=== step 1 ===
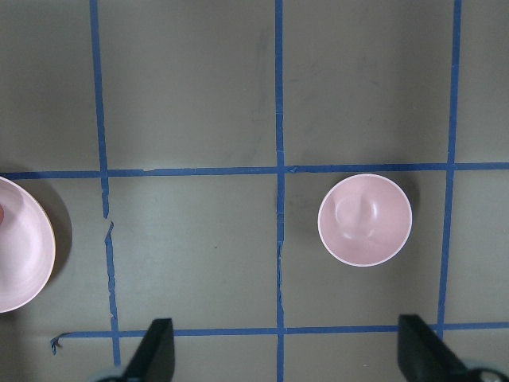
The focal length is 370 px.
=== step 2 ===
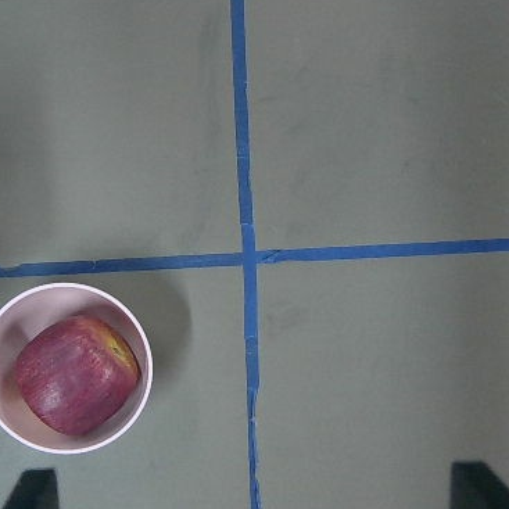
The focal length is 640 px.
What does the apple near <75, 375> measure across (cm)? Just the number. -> 8.1
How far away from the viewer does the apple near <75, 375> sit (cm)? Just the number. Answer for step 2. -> 45.4
